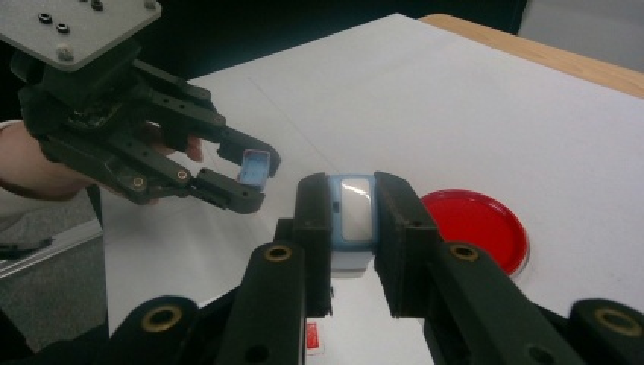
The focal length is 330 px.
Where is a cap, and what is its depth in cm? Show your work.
Pixel: (254, 165)
Endpoints: (242, 166), (267, 171)
Size in the image = sqrt((267 - 242)^2 + (171 - 166)^2) = 25 px
True size: about 1.6 cm
Depth = focal length * true size / size in the image = 330 * 1.6 / 25 = 21.1 cm
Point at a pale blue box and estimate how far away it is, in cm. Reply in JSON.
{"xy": [351, 218], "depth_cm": 9.2}
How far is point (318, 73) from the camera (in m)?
0.434
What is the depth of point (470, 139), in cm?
30.9
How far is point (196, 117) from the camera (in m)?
0.203
